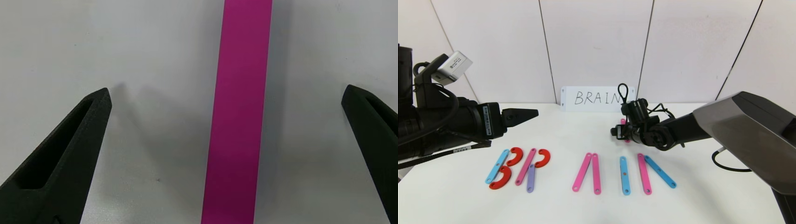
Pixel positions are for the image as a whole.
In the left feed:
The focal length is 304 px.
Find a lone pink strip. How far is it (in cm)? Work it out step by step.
Pixel: (239, 101)
Endpoints: (213, 102), (264, 107)
Size in the image = √((264 − 213)² + (107 − 102)²) = 51 px
Real size ≈ 2.0 cm
Depth = focal length × real size ÷ size in the image = 304 × 2.0 ÷ 51 = 11.9 cm
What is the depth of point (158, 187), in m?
0.135
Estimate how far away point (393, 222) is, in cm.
9.1
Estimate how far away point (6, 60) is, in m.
0.151
